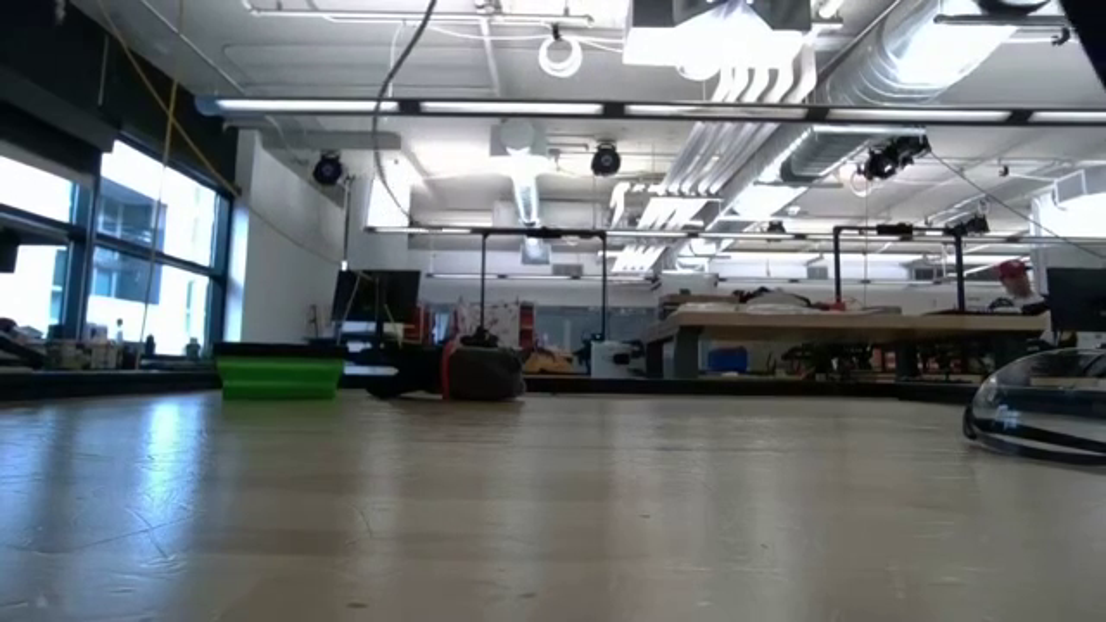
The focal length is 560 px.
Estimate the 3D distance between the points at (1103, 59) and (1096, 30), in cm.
2.0
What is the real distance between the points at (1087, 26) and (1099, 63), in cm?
2.6
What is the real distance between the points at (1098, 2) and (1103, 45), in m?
0.028
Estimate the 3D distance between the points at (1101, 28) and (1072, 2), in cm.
2.7
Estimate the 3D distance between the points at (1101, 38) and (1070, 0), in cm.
3.4
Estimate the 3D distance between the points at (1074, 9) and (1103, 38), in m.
0.028
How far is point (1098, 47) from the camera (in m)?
0.385
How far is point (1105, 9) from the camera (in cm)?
37.3
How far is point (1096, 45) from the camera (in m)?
0.385
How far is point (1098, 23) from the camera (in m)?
0.379
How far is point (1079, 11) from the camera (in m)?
0.386
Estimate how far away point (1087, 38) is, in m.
0.388
